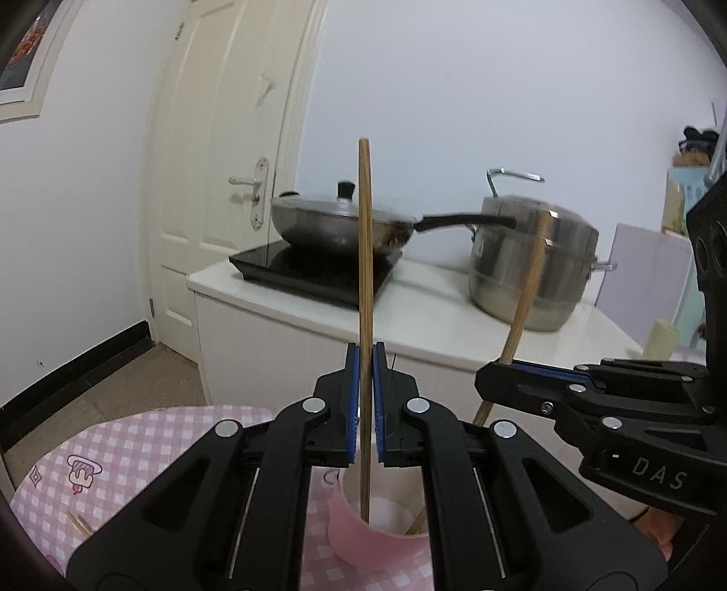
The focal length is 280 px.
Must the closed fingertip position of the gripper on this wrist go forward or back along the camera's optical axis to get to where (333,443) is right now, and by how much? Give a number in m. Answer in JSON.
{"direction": "back", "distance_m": 0.064}

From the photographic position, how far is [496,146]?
68.1cm

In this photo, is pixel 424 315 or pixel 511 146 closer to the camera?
pixel 424 315

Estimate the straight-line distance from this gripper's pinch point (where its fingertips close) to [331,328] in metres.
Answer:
0.269

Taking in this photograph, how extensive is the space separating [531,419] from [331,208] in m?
0.484

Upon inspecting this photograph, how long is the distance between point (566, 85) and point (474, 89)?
332mm

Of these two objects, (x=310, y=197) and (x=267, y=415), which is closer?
(x=267, y=415)

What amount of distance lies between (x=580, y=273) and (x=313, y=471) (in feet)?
1.751

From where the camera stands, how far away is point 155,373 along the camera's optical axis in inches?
42.65

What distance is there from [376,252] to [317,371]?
239mm

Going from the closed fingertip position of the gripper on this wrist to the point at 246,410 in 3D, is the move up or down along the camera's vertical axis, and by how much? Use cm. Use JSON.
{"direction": "down", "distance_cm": 12.0}

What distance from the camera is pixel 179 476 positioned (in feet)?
0.143

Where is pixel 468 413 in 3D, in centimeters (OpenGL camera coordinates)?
(15.7, -20.4, -37.6)

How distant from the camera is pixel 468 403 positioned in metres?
0.372

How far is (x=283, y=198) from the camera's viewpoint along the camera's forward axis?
0.571 metres

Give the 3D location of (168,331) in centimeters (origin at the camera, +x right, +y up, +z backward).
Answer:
(-108.9, -28.1, -125.5)

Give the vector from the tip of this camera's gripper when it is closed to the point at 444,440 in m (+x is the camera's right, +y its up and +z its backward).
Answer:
(0.021, -0.007, 0.068)

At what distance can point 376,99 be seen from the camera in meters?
0.722

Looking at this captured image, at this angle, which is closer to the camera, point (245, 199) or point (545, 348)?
point (545, 348)

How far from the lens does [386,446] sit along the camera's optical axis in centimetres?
6.6

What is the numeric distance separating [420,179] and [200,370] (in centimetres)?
75.1

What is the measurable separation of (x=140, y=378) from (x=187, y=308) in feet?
1.542

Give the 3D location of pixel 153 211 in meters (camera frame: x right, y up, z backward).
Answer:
(-1.043, 0.336, -1.061)

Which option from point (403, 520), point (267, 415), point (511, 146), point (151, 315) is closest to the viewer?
point (403, 520)

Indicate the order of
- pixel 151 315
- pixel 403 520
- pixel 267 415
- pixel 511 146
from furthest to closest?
1. pixel 151 315
2. pixel 511 146
3. pixel 267 415
4. pixel 403 520

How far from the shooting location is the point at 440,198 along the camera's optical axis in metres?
0.764

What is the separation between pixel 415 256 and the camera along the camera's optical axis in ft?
2.743
